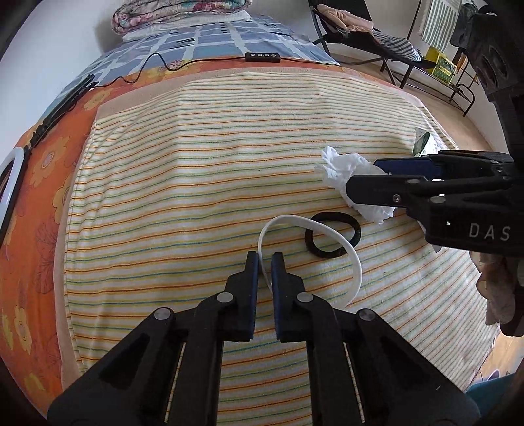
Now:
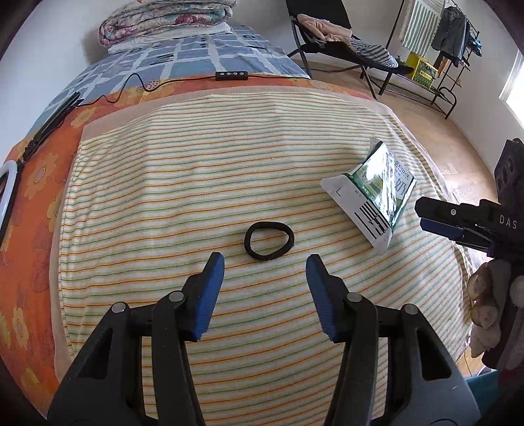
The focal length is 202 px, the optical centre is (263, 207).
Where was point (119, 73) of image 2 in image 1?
[136, 58]
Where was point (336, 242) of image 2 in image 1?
[398, 237]
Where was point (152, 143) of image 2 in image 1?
[182, 118]
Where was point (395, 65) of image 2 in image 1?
[418, 58]
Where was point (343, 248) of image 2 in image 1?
[404, 243]
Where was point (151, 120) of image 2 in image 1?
[180, 95]
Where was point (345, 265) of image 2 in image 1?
[405, 263]
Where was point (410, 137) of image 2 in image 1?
[443, 132]
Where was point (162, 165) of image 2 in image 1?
[196, 143]
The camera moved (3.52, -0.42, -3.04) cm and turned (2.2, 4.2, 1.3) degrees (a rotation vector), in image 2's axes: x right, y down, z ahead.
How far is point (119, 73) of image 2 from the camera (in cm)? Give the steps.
Match in image 1: (136, 58)
Lens distortion: too large to triangulate
Depth by eye ≈ 42.5 cm
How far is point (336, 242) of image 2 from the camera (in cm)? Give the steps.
Match in image 1: (398, 237)
Lens distortion: too large to triangulate
Depth by eye ≈ 18.1 cm
